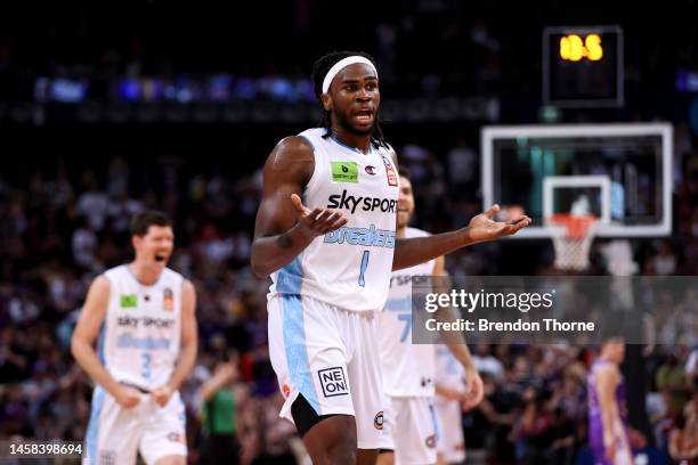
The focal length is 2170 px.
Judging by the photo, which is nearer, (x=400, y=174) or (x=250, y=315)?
(x=400, y=174)

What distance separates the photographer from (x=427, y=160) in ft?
133

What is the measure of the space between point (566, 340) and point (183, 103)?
1092 inches

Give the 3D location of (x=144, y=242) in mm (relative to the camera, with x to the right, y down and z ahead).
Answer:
(-1550, 73, 16464)

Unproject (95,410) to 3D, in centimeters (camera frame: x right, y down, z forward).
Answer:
(-187, 131, 1602)

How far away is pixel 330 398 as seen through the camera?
33.2 ft

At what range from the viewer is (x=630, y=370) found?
21122mm

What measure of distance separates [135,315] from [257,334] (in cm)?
1523

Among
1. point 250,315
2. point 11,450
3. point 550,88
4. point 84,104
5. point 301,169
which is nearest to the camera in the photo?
point 301,169

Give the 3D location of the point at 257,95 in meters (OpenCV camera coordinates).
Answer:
(-1.72, -2.57, 40.65)

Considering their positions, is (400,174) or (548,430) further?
(548,430)

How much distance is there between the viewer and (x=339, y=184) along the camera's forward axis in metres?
10.6

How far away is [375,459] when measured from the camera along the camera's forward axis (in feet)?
35.9

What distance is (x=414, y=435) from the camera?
15946 mm

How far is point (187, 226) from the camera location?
39195mm

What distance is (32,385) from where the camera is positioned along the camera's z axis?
30.5 metres

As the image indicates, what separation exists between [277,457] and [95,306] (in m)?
9.48

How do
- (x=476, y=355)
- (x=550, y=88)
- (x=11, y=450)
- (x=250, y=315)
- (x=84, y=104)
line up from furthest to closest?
(x=84, y=104)
(x=250, y=315)
(x=476, y=355)
(x=550, y=88)
(x=11, y=450)

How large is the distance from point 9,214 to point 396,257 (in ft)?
95.7

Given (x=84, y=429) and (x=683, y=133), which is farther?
(x=683, y=133)

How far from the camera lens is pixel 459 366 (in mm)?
23500

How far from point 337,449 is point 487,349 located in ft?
58.5

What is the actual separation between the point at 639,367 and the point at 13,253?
63.7ft
